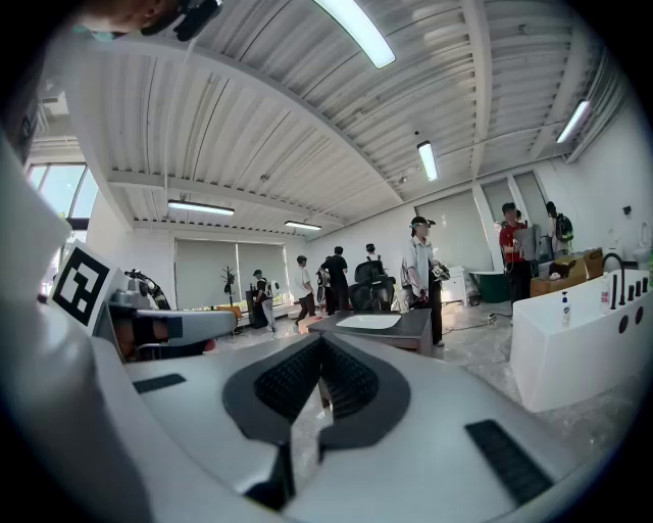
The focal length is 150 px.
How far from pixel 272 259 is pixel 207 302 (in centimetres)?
235.0

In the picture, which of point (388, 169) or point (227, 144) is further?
point (388, 169)

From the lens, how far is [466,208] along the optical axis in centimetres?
284.6

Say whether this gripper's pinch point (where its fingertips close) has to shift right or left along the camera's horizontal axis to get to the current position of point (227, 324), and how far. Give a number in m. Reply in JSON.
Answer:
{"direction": "left", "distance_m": 0.101}

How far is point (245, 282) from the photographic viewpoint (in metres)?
4.240

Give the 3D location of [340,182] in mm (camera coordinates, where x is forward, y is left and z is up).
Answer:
(2834, -273, 1499)

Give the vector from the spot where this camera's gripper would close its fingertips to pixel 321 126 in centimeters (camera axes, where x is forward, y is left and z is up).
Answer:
(126.3, 4.1, 149.1)

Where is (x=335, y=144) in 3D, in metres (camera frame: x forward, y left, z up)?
(1.875, -0.124, 1.603)

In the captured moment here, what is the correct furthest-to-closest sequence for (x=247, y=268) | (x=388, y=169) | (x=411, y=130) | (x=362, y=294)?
(x=247, y=268) > (x=388, y=169) > (x=411, y=130) > (x=362, y=294)

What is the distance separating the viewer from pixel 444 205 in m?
3.195

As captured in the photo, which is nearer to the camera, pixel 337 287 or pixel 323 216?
pixel 337 287

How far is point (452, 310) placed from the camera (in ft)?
8.616

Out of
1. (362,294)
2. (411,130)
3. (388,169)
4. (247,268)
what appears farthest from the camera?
(247,268)

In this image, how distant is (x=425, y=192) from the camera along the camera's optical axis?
3257 millimetres

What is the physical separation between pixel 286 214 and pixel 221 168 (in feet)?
6.824

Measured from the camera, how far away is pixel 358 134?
67.26 inches

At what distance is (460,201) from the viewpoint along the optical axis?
2.923 m

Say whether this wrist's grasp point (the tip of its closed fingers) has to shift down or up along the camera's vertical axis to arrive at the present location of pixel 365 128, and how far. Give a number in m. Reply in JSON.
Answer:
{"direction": "up", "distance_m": 1.737}

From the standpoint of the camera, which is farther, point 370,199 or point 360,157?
point 370,199

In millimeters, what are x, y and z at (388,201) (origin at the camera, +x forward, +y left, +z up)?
(3900, -1685, 1556)

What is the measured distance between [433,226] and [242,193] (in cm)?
434.5

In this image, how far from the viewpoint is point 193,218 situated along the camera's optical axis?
9.703 ft

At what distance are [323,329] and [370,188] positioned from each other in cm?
302.6

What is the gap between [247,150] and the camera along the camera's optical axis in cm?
167.3

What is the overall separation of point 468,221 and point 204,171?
17.453 ft

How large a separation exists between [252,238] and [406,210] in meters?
4.523

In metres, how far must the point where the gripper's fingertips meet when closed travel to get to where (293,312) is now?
4.676
